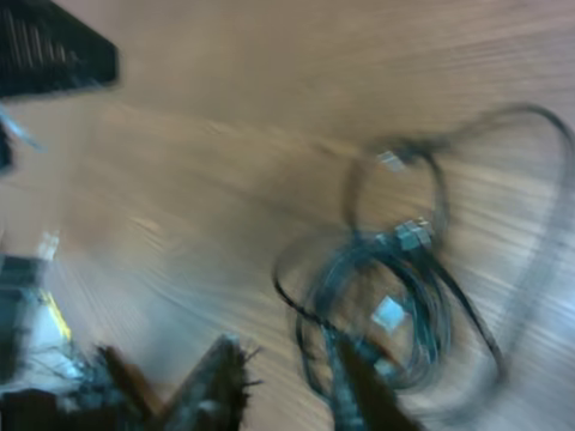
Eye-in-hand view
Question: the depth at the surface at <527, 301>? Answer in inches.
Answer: 9.1 in

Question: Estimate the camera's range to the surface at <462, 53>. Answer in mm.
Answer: 292 mm

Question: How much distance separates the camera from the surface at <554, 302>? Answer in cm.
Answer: 22.2 cm

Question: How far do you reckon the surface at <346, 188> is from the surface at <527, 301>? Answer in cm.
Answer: 16.3 cm

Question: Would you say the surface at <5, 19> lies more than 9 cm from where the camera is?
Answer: yes

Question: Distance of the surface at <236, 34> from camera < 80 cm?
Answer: yes

